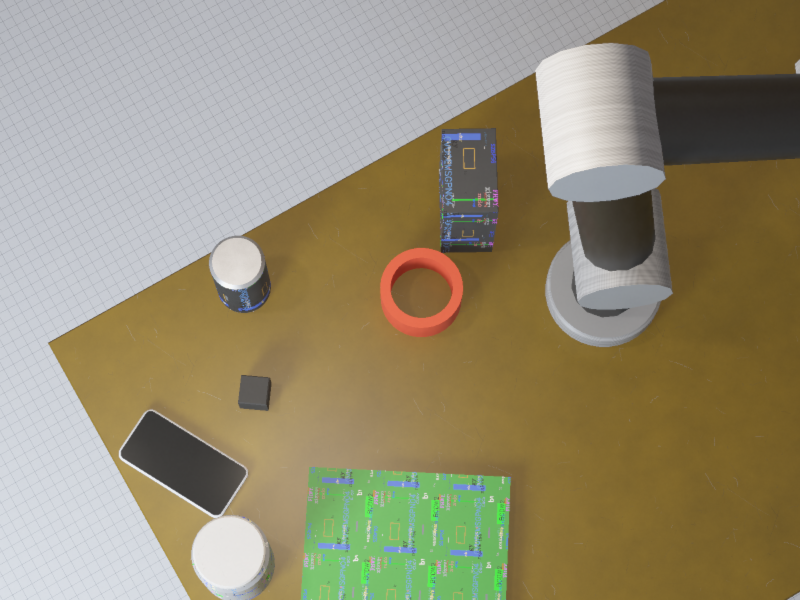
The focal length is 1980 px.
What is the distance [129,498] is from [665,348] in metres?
1.01

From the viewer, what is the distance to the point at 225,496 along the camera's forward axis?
7.816 ft

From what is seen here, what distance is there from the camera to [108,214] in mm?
3184

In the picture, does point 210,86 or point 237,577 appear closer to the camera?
point 237,577

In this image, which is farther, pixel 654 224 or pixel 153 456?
pixel 153 456

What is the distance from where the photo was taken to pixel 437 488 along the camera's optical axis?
2380mm

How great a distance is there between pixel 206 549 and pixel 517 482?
0.40m

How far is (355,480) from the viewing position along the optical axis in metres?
2.38

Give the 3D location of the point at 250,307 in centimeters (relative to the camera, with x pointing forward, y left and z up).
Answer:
(242.3, 18.3, -0.9)

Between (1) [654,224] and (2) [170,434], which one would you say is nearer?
(1) [654,224]

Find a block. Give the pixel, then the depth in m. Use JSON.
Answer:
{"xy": [254, 392], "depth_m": 2.387}

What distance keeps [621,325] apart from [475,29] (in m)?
0.99

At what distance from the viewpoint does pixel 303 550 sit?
2.37 meters

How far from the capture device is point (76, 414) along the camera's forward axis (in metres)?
3.10

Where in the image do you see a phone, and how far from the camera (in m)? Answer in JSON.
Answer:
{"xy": [183, 463], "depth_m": 2.392}

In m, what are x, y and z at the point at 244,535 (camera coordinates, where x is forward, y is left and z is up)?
(2.253, 0.177, -0.268)

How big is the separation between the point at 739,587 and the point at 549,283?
1.408 ft

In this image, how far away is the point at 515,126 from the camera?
250.9 centimetres

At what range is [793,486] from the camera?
2394mm
